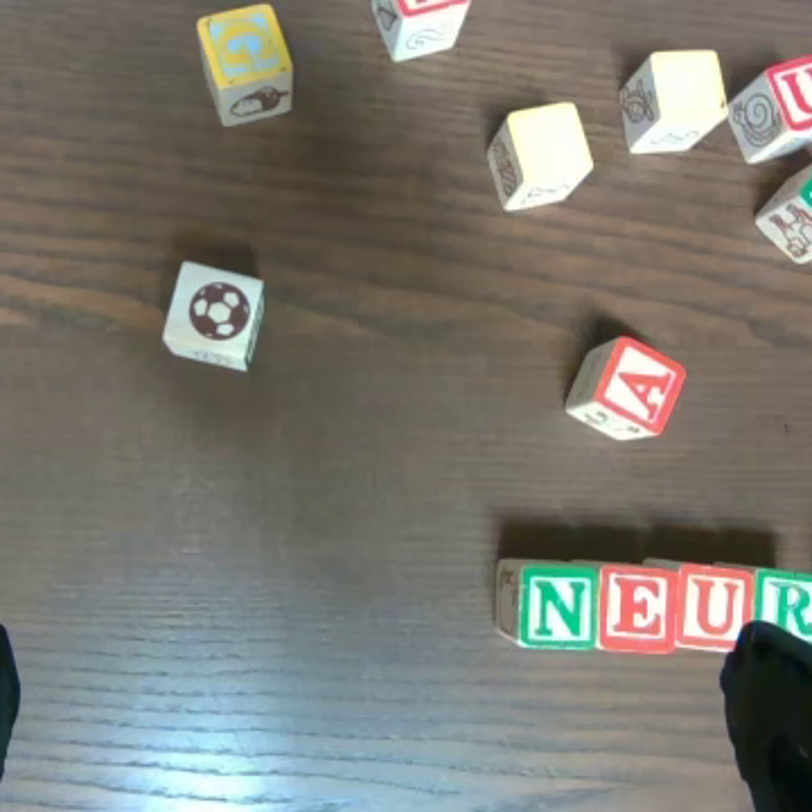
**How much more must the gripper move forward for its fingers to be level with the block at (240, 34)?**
Roughly 9.5 inches

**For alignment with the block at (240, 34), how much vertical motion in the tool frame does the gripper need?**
Up by 3.0 inches

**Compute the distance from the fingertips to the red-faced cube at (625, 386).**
Roughly 8.4 inches

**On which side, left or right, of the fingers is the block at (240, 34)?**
Left

